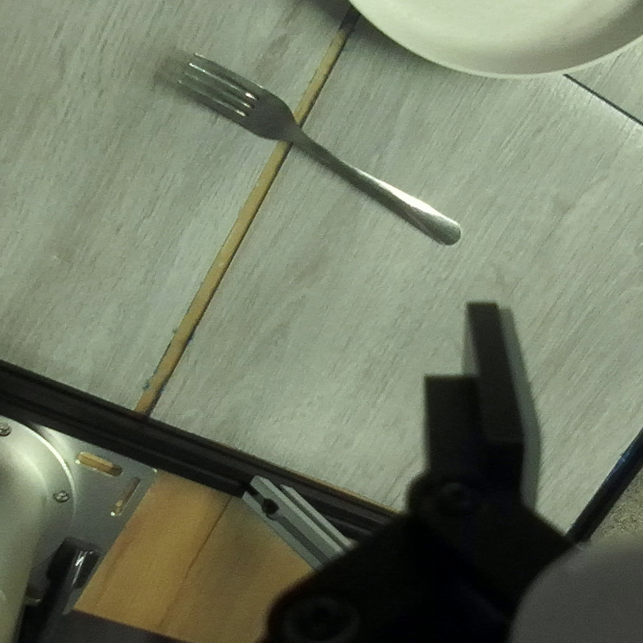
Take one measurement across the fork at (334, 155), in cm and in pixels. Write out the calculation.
Real size ≈ 17.7 cm
Opposite edges: (184, 68), (460, 229)
Size in pixels = √((460 - 184)² + (229 - 68)²) = 320 px
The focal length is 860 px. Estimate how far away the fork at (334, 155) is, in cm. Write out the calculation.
Depth = focal length · real size / size in pixels = 860 · 17.7 / 320 = 47.6 cm
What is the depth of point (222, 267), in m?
0.494
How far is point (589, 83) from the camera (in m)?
0.490
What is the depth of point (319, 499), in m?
0.559
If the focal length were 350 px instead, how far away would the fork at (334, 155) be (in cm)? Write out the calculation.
Depth = focal length · real size / size in pixels = 350 · 17.7 / 320 = 19.4 cm
